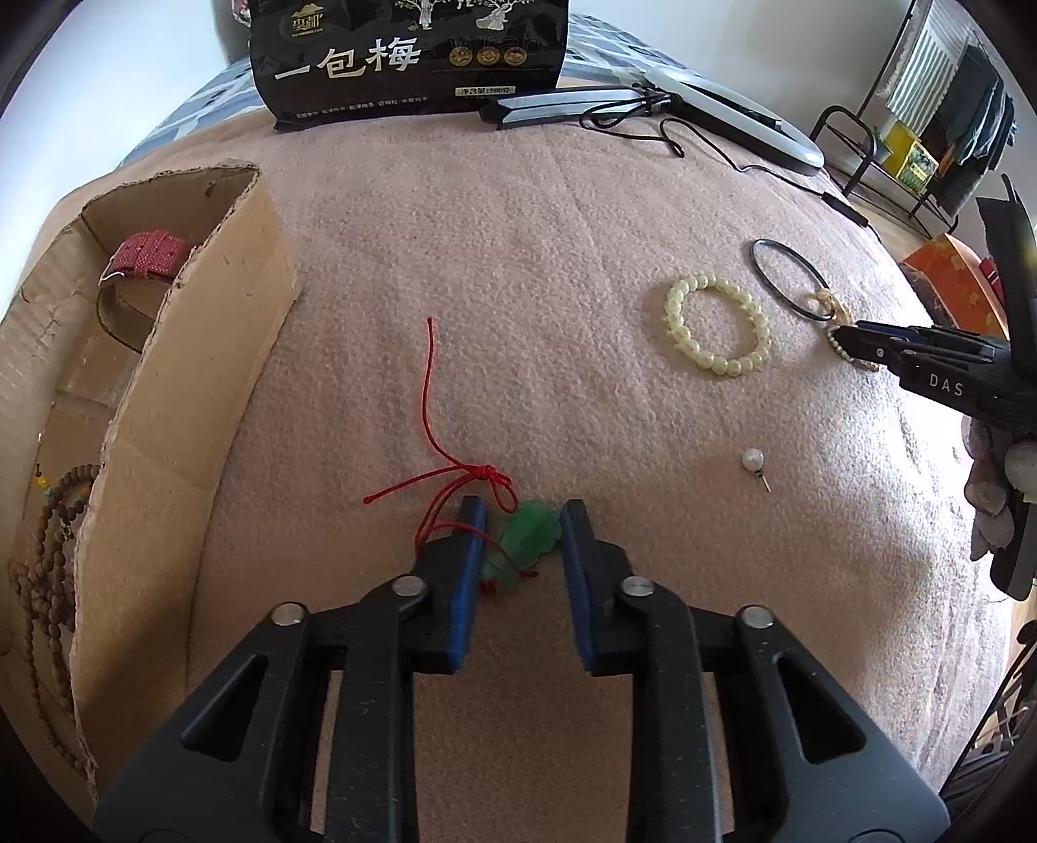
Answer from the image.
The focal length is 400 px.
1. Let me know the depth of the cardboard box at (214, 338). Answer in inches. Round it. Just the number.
4
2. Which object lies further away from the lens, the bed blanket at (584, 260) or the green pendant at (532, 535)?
bed blanket
